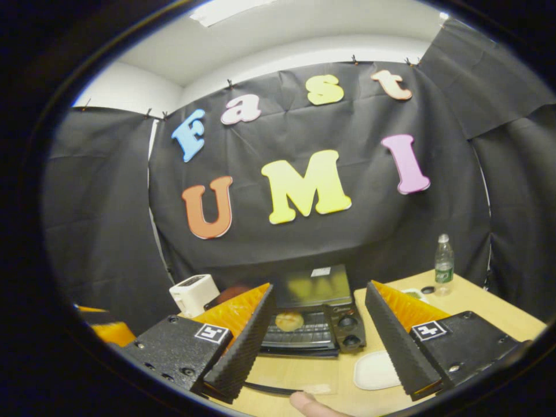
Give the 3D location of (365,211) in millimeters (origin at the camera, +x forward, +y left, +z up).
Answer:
(695, -353, -14)

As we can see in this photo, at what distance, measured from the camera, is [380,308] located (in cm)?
9.1

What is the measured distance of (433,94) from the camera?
1.838 feet

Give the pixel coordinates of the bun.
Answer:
(289, 320)

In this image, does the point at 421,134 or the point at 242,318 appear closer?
the point at 242,318

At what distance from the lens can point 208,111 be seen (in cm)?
94.1

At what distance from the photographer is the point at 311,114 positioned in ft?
2.625

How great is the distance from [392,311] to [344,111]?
0.943 metres

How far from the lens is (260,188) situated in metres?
0.849

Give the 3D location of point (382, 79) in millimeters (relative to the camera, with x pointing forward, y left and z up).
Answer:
(676, -532, 859)

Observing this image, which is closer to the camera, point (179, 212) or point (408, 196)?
point (408, 196)

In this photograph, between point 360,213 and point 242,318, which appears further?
point 360,213

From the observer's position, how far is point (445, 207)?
0.572 metres

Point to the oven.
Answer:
(314,313)

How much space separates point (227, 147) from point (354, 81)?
2.685ft

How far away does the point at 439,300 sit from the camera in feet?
1.079

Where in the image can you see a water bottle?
[444, 263]

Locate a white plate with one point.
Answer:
(377, 370)

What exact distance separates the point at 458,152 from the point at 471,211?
34.3 cm

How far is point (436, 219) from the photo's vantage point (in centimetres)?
58.7

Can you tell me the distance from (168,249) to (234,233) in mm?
432
